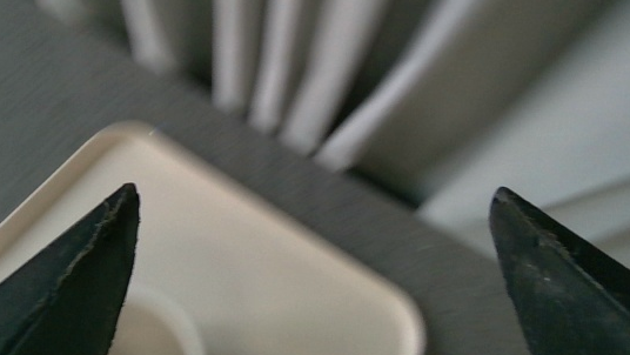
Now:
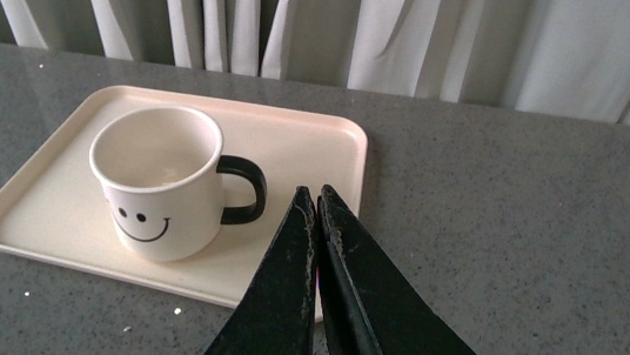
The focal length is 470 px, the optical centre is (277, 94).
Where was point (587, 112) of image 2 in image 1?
out of view
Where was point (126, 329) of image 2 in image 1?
out of view
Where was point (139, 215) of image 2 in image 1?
out of view
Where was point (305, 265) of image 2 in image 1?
on the gripper
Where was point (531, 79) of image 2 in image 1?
out of view
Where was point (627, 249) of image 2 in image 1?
out of view
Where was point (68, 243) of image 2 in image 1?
out of view
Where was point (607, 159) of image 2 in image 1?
out of view
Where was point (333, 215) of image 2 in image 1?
on the gripper
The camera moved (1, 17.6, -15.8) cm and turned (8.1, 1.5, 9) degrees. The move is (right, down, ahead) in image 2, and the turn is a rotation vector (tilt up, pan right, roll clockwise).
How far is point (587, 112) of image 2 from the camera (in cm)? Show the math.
Match in image 1: out of view, so can't triangulate
Depth by eye: about 50.3 cm
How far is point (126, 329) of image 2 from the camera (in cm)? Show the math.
Match in image 1: out of view, so can't triangulate
Depth by eye: about 32.0 cm
